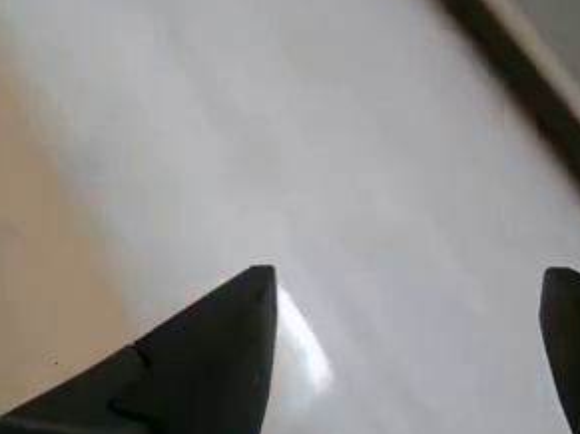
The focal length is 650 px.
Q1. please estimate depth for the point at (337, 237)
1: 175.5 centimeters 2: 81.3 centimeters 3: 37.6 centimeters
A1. 3

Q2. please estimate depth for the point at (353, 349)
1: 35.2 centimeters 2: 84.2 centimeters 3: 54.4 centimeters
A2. 1

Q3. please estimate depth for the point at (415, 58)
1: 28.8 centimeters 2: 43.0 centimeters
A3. 2

